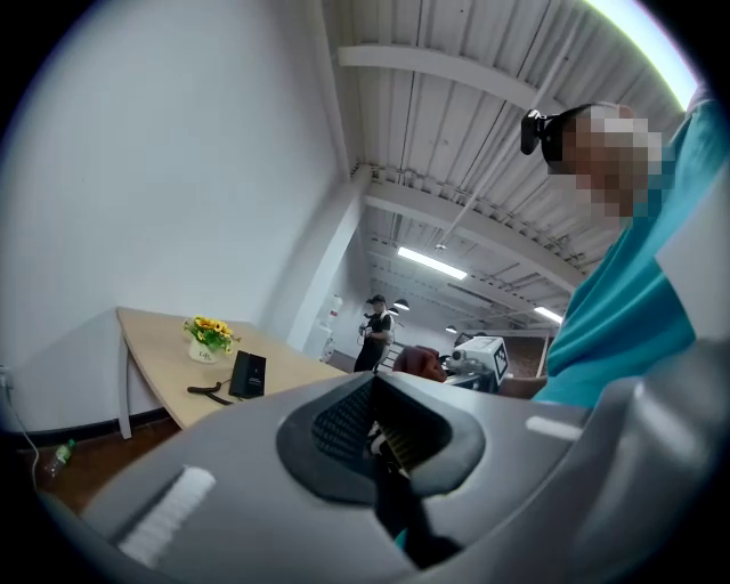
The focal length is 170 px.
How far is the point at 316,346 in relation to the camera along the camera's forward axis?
2.274 meters

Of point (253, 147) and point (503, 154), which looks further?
point (503, 154)

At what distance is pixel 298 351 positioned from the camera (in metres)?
1.189

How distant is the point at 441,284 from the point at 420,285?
1.991 ft

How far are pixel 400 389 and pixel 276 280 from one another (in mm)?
1638

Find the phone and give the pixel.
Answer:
[246,374]

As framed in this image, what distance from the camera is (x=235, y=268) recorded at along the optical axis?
0.980 meters

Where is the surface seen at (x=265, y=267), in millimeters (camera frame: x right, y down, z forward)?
(-821, -205, 1266)

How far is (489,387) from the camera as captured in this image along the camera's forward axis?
0.230m

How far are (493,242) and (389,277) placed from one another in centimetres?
308.5

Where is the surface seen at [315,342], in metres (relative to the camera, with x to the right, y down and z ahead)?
(-0.712, 0.692, 2.277)

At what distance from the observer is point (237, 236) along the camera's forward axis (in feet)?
2.968

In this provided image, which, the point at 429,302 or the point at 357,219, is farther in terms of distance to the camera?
the point at 429,302

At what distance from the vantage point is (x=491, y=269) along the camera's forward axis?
308.6 centimetres

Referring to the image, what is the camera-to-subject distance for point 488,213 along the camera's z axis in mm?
1926

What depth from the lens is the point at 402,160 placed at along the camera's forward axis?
1.710 m

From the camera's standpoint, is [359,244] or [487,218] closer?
[487,218]

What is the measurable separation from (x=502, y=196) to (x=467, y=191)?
435mm
